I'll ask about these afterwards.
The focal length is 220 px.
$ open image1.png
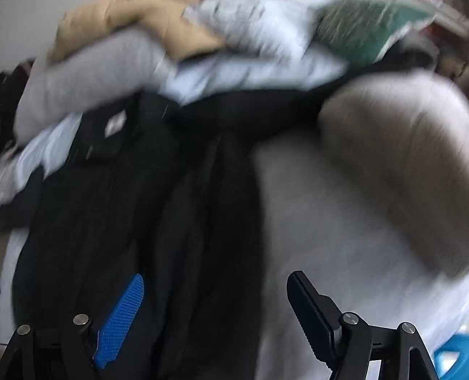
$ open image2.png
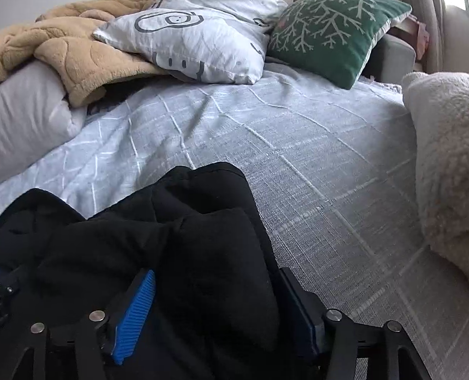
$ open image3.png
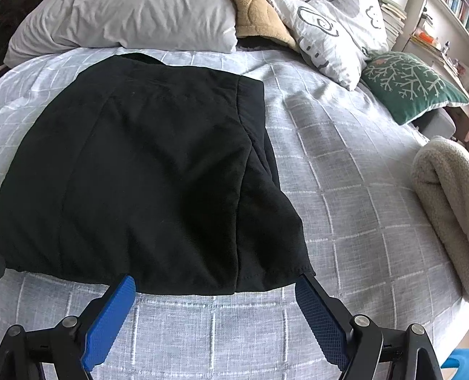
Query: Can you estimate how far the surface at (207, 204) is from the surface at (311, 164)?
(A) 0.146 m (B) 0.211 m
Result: (B) 0.211 m
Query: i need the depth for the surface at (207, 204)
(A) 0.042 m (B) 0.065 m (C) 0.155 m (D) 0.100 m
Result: (C) 0.155 m
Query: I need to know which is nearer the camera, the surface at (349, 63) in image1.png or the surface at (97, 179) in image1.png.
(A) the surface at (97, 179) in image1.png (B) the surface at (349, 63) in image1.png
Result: (A) the surface at (97, 179) in image1.png
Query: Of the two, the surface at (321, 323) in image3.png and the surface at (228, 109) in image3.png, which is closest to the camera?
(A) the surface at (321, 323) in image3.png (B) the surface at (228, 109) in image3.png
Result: (A) the surface at (321, 323) in image3.png
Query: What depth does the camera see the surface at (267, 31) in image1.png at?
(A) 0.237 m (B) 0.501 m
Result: (B) 0.501 m
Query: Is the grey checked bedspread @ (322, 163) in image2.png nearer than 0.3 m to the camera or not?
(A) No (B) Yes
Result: (B) Yes
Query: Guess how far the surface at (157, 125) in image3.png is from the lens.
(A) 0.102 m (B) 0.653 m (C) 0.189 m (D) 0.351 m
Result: (C) 0.189 m
